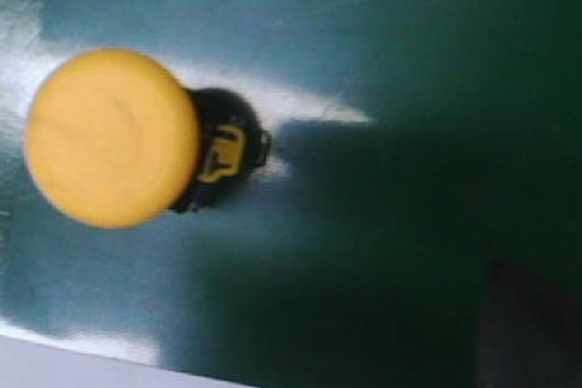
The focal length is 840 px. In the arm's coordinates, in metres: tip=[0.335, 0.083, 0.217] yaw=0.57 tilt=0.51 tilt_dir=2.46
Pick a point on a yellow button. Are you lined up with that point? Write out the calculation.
Yellow button: at (112, 122)
Spot straight below the gripper: (299, 269)
Offset right in the image: about -0.024 m
Offset up in the image: about 0.033 m
Image right, in the arm's axes = (cos(yaw), sin(yaw)) = (cos(0.57), sin(0.57)) = (0.842, 0.540)
Image up, in the arm's axes = (-sin(yaw), cos(yaw)) = (-0.540, 0.842)
Move = offset right * image right + offset up * image up = -0.024 * (0.842, 0.540) + 0.033 * (-0.540, 0.842) = (-0.038, 0.015) m
Goal = tip + move = (0.335, 0.083) + (-0.038, 0.015) = (0.297, 0.098) m
Length of the move = sqrt((-0.038)^2 + 0.015^2) = 0.041 m
Lined up (within 0.02 m)? 0.041 >= 0.02, so no
